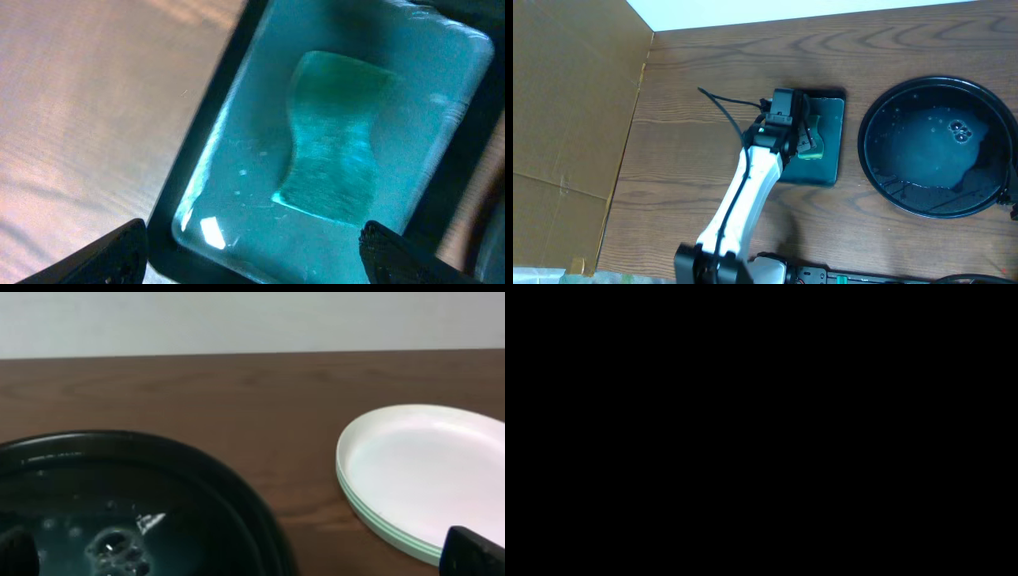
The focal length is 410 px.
How far would the fingers have to move in a straight line to touch the plates near 465,484? Reply in plain English. Answer: 323 mm away.
How far would the fingers have to move in a straight line to touch the big black tray near 249,522? Reply in plain English. Answer: 224 mm away.
